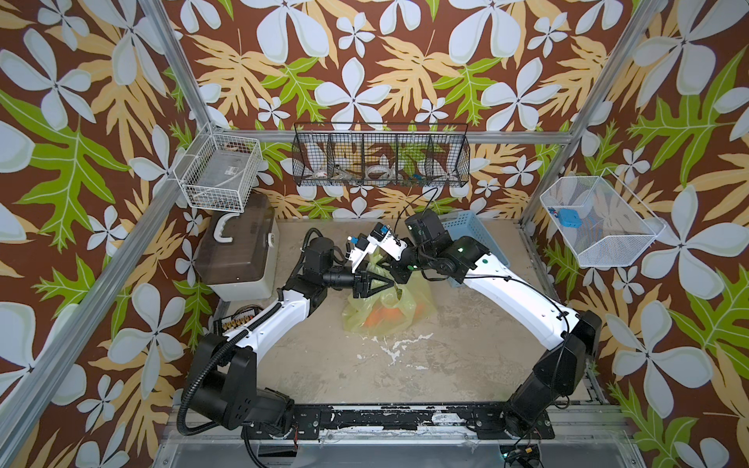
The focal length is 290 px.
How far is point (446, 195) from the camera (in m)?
1.162
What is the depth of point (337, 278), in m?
0.687
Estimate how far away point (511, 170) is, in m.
1.072
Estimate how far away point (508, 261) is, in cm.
99.7
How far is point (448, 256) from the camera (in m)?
0.534
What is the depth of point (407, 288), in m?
0.756
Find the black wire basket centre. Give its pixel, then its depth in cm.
(364, 154), 98.7 cm
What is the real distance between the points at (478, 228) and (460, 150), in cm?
32.5
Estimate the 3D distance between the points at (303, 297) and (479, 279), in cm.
35.0
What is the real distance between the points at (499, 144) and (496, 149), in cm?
1.8
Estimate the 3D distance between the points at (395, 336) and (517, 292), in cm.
49.8
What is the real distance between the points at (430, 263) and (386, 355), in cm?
43.4
